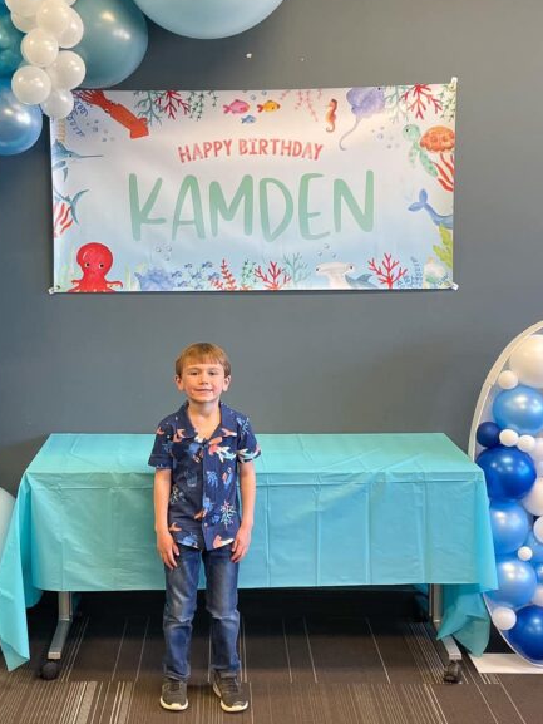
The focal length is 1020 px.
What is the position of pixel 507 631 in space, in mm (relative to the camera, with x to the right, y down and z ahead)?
(699, 804, 3155)

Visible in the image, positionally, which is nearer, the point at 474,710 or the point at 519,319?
the point at 474,710

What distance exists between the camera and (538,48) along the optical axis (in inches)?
135

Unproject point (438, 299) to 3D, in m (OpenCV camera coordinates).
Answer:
(0.55, -0.21, 3.49)

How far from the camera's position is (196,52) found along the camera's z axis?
10.9ft

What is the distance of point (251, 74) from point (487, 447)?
1.41m

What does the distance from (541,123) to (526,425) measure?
1.05 m

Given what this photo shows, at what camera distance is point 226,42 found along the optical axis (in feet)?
10.9

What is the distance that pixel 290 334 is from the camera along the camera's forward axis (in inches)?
136

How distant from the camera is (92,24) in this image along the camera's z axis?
2887 mm

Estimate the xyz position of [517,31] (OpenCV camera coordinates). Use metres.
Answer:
(0.80, -1.09, 3.42)

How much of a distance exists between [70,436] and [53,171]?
891 mm

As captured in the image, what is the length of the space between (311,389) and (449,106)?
104cm

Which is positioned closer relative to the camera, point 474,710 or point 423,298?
point 474,710

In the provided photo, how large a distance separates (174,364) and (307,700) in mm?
1141

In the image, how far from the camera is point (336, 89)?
3373mm

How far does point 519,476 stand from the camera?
10.1 feet

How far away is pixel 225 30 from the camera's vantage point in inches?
116

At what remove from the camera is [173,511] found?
2915mm

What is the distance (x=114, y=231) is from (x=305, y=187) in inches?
25.6
